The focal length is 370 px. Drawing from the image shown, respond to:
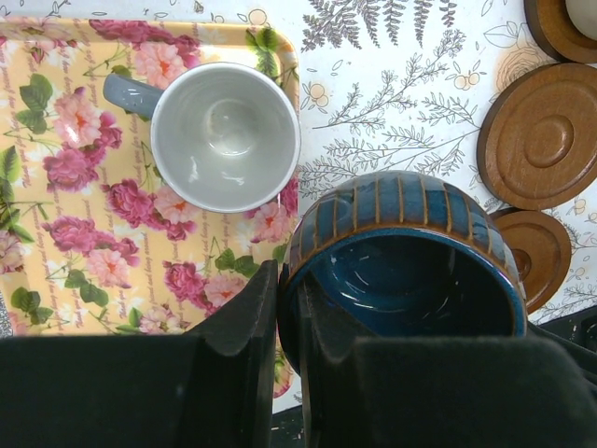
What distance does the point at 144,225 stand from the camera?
26.7 cm

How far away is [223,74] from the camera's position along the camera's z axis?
16.1 cm

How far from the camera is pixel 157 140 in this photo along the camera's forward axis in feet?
0.541

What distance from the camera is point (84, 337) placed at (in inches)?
1.34

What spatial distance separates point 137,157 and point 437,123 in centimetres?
21.7

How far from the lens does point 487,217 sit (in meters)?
0.117

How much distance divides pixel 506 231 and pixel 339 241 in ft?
0.823

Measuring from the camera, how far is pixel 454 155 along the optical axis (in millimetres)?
281

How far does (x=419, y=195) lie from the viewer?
0.112 metres

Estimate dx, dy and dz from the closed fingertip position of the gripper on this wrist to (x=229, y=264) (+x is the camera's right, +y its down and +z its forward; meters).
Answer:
(-0.047, 0.011, 0.137)

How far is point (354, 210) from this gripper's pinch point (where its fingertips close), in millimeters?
47

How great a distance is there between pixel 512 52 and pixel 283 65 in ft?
0.545

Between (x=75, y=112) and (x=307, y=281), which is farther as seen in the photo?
(x=75, y=112)

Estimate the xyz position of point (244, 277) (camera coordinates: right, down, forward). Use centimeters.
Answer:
(-3.7, 4.0, 29.3)

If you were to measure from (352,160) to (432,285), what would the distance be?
0.462ft

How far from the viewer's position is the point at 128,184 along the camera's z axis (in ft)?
0.837

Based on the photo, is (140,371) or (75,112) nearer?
(140,371)

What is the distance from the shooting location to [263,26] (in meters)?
0.219

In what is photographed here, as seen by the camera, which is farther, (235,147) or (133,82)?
(235,147)

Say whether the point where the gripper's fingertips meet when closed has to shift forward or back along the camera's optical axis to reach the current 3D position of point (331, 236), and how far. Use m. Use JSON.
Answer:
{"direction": "back", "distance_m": 0.038}

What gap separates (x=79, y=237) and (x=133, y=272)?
0.045 m

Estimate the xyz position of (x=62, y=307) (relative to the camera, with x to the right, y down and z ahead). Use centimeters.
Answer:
(-18.0, 6.3, 28.4)

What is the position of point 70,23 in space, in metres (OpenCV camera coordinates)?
(-0.127, -0.117, 0.208)

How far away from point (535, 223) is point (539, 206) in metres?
0.014

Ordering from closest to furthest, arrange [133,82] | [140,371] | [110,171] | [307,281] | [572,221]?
[140,371] < [307,281] < [133,82] < [110,171] < [572,221]

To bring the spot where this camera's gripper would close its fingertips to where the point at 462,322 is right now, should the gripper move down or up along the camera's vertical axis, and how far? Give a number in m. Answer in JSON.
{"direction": "down", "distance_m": 0.018}

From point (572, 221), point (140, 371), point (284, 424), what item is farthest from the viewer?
point (284, 424)
